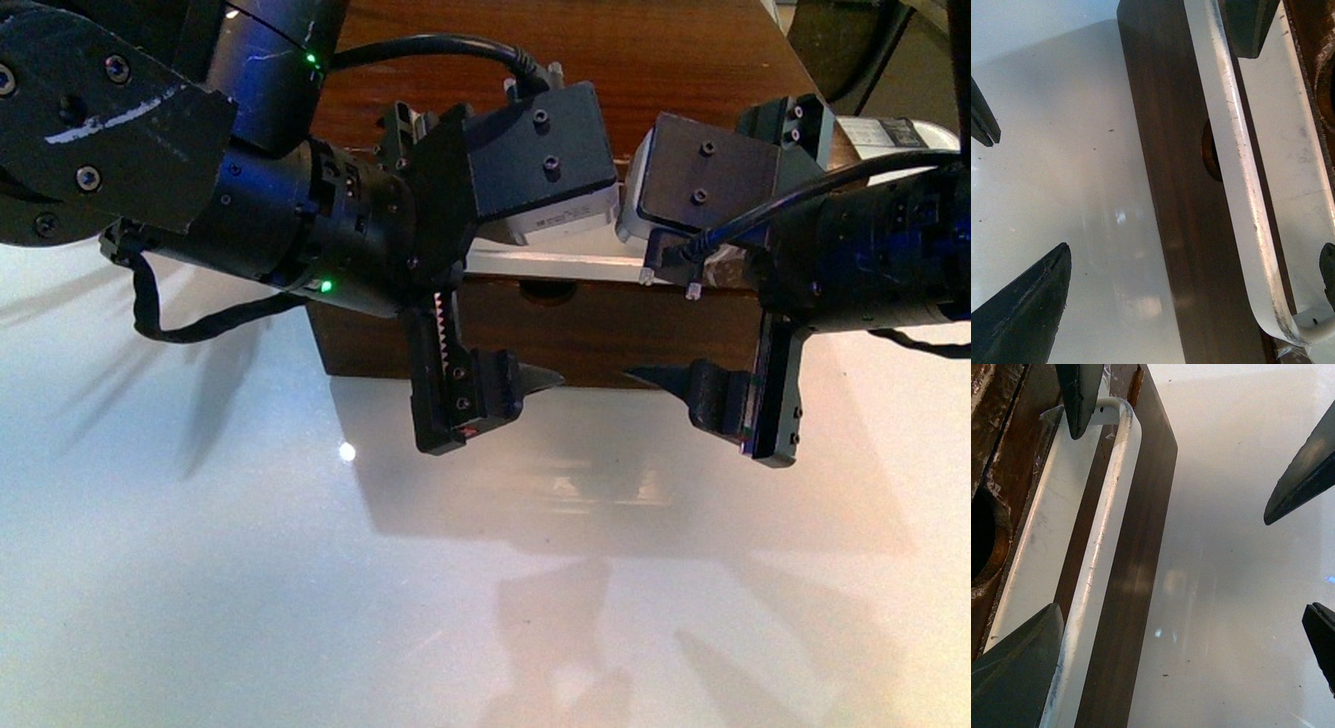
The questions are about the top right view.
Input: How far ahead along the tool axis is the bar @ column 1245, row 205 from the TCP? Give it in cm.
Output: Around 1.7 cm
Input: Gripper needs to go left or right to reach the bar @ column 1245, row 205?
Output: Right
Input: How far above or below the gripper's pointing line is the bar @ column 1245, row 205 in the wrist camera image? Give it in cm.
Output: Up 0.8 cm
